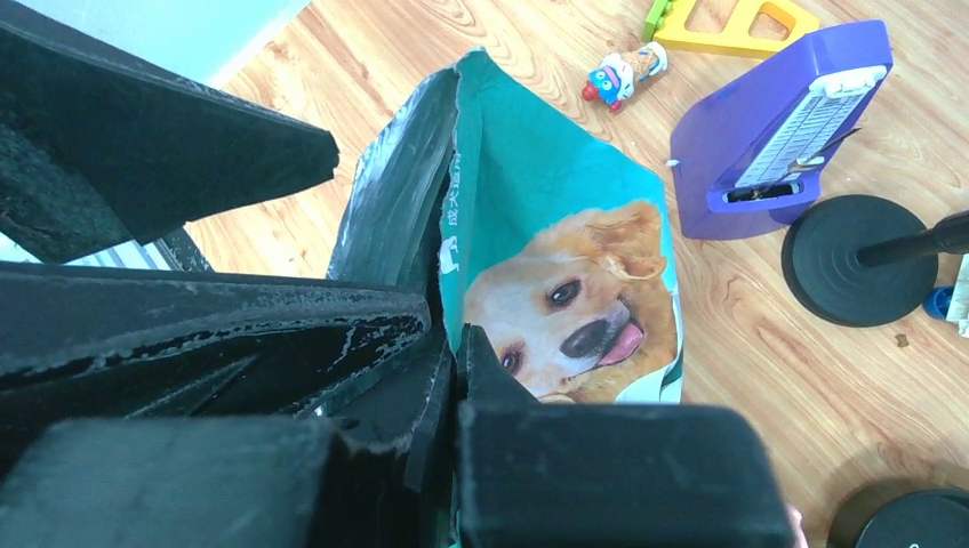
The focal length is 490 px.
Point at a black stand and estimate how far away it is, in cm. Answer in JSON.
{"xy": [859, 254], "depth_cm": 38.7}
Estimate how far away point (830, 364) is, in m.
0.401
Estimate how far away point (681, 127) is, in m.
0.418
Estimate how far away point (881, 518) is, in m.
0.360
